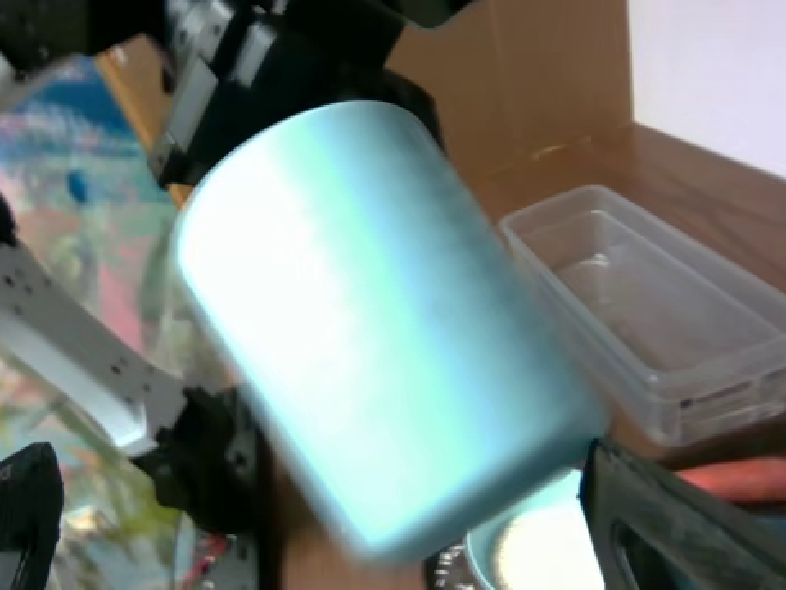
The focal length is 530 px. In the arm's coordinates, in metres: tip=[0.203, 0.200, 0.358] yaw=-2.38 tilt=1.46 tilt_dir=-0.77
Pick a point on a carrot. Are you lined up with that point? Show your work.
Carrot: at (763, 481)
Spot straight below the gripper: (323, 487)
Error right in the picture ≈ 0.210 m
Error up in the picture ≈ 0.193 m
Picture right, in the arm's axes = (cos(yaw), sin(yaw)) = (cos(-2.38), sin(-2.38)) = (-0.724, -0.690)
Picture up, in the arm's axes = (-sin(yaw), cos(yaw)) = (0.690, -0.724)
Move = error right · picture right + error up · picture up = 0.210 · (-0.724, -0.690) + 0.193 · (0.690, -0.724) = (-0.019, -0.285) m
Goal = tip + move = (0.203, 0.200) + (-0.019, -0.285) = (0.184, -0.085) m
Distance to move = √((-0.019)² + (-0.285)²) = 0.286 m
Lined up (within 0.02 m)? 0.286 ≥ 0.02, so no
